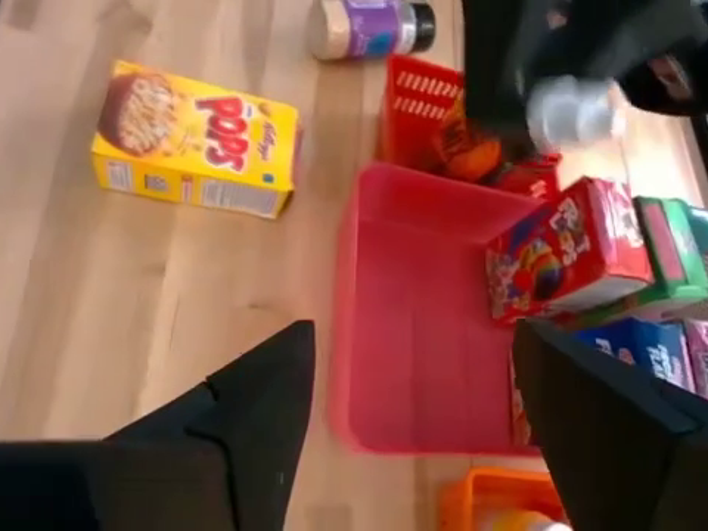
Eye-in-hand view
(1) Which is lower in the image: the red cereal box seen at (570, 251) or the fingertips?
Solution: In the image, the fingertips appear lower than the red cereal box seen at (570, 251).
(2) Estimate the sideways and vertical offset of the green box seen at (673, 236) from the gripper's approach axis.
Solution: The gripper should go 18.3 centimetres right and 4.0 centimetres down.
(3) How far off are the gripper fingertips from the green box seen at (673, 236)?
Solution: Something like 27.9 centimetres.
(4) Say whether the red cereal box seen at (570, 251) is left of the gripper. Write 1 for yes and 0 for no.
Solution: 0
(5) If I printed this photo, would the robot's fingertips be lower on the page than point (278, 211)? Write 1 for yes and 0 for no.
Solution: 1.
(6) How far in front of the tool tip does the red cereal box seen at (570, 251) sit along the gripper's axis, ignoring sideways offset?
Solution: Looks like 20.5 centimetres.
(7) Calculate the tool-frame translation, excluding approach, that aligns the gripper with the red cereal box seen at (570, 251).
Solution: It's 11.5 centimetres right and 4.9 centimetres down.
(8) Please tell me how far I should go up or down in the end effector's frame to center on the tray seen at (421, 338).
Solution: The TCP, moving up or down in gripper coordinates to center on the tray seen at (421, 338), needs to go 12.6 centimetres down.
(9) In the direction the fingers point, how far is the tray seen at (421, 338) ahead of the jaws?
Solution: About 22.4 centimetres along the axis.
